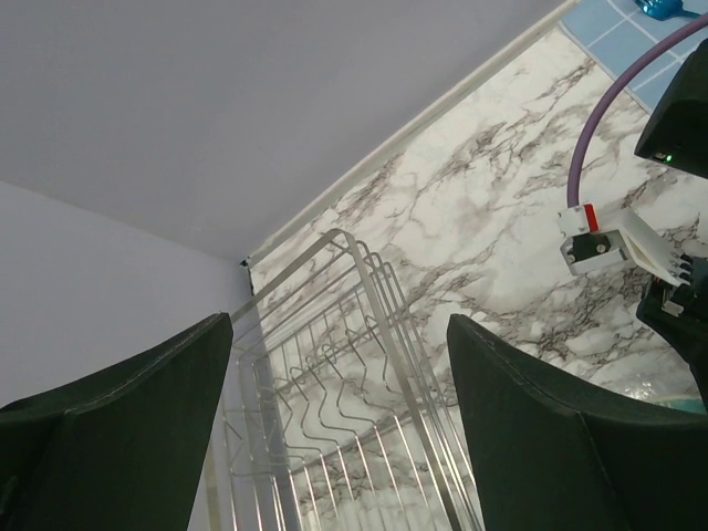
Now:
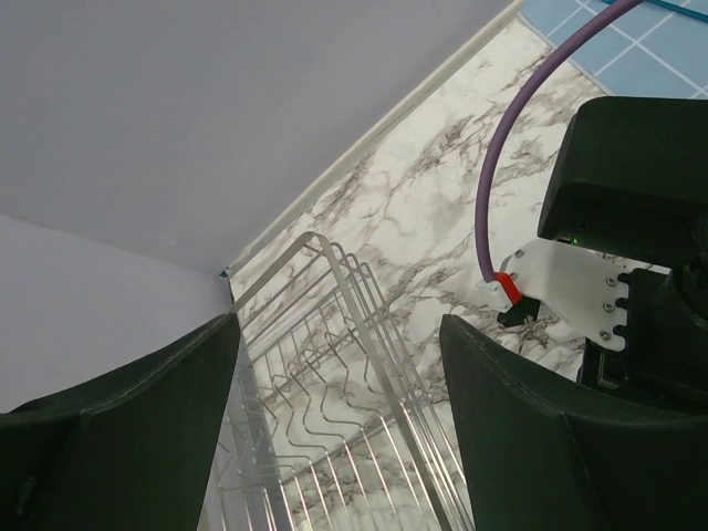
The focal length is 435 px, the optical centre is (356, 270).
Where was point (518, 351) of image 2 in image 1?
[537, 357]
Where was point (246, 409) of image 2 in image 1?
[260, 398]
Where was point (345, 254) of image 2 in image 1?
[370, 253]
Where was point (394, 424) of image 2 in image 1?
[408, 423]
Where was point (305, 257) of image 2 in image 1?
[328, 252]
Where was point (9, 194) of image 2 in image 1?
[46, 172]
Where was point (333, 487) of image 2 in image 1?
[342, 480]
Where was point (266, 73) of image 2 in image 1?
[302, 68]
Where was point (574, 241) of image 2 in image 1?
moved
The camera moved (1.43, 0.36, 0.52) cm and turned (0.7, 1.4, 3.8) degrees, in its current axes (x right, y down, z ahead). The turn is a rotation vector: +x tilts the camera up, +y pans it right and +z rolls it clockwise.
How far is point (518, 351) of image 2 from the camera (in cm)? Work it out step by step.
Same point in image 1: (537, 357)
Lens distortion: small
Without the rotation = (537, 357) rotated by (-0.7, -1.4, -3.8) degrees = (531, 350)
Shift in x = 531 - 518 = 13 px
Pixels from centre = 531 - 356 = 175 px
Depth = (focal length * move right - pixels from centre * move ahead) / shift = (435 * 1.43 - 175 * 0.52) / 13 = (622.05 - 91) / 13 = 531.05 / 13 = 40.8 cm
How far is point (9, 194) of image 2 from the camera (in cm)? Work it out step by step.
Same point in image 1: (46, 172)
Lens distortion: small
Without the rotation = (46, 172) rotated by (-0.7, -1.4, -3.8) degrees = (25, 197)
Shift in x = 25 - 9 = 16 px
Pixels from centre = 25 - 356 = -331 px
Depth = (focal length * move right - pixels from centre * move ahead) / shift = (435 * 1.43 - (-331) * 0.52) / 16 = (622.05 - (-172.12)) / 16 = 794.17 / 16 = 49.6 cm
